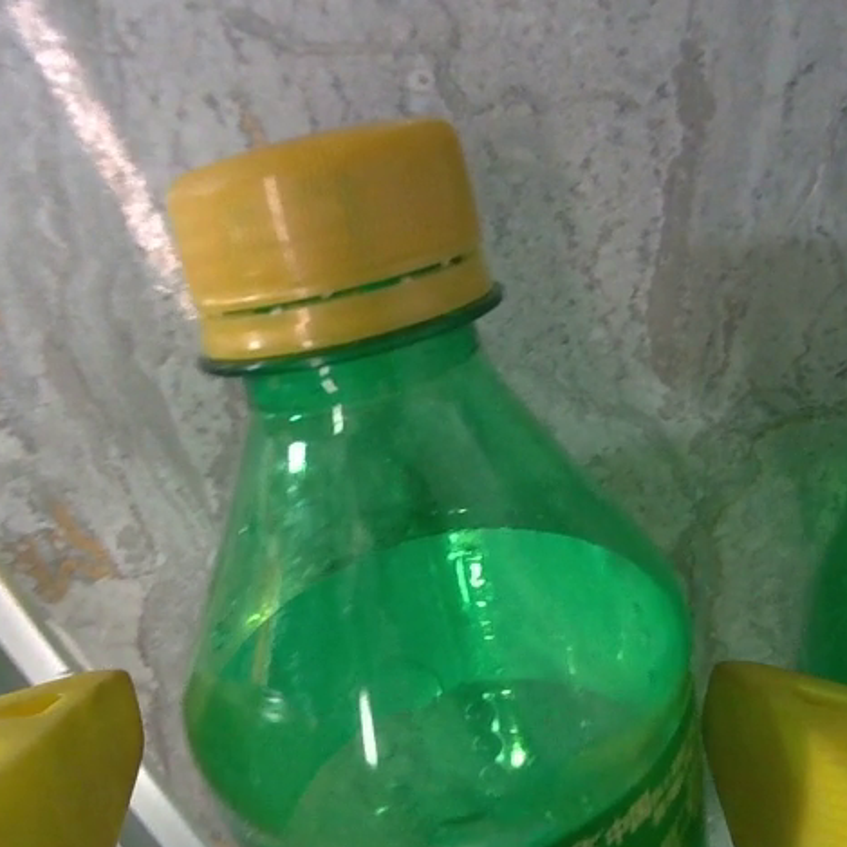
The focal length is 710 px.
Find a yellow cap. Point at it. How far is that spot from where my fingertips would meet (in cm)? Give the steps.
Where the fingertips would meet: pixel (423, 701), depth ≈ 9.3 cm
Yellow cap: pixel (327, 239), depth ≈ 7.1 cm
Forward = object depth − fingertip depth = 7.1 − 9.3 = -2.2 cm
Right of the fingertips ≈ -1.0 cm
Down from the fingertips ≈ -5.5 cm
Distance = √(forward² + right² + down²) = √((-2.2)² + (-1.0)² + (-5.5)²) = 6.0 cm
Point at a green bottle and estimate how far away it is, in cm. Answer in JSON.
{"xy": [439, 676], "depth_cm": 7.1}
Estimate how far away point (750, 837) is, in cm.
8.3
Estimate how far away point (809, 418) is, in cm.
11.0
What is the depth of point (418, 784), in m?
0.068
